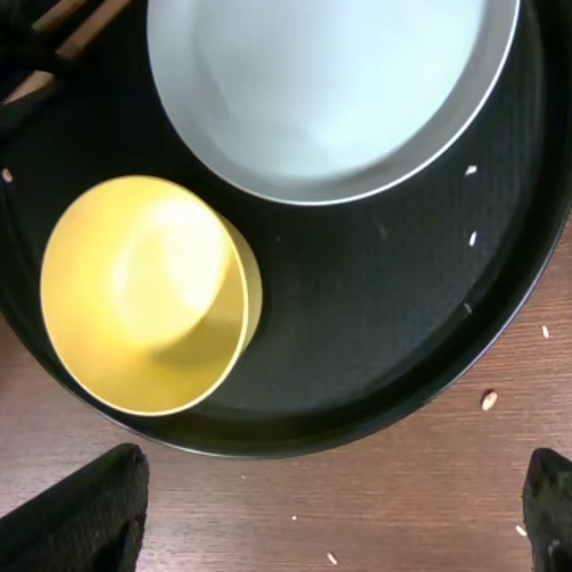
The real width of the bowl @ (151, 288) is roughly 11.8 cm.
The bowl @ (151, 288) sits 30.3 cm from the camera.
